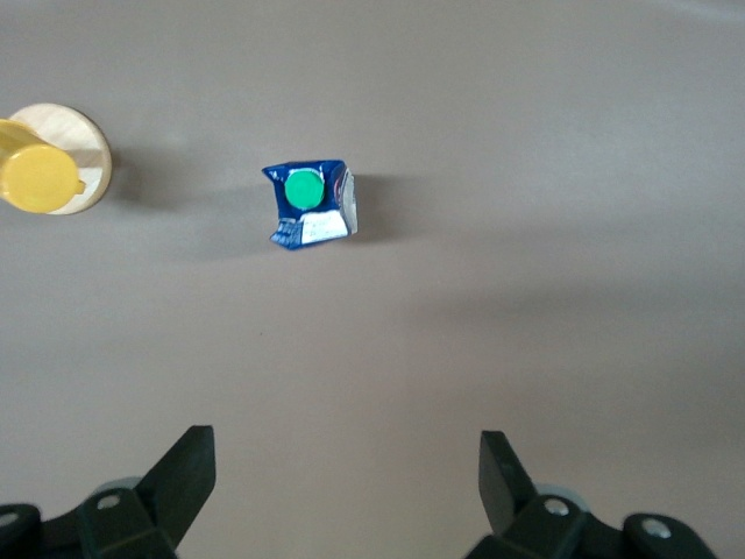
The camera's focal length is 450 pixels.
**If this photo were cut into a left photo and a right photo, which one, right or left, would the yellow cup mostly fit into?
(A) right (B) left**
B

**Suppose the frame were flipped horizontally; would the milk then be rightward of the yellow cup?
(A) yes (B) no**
B

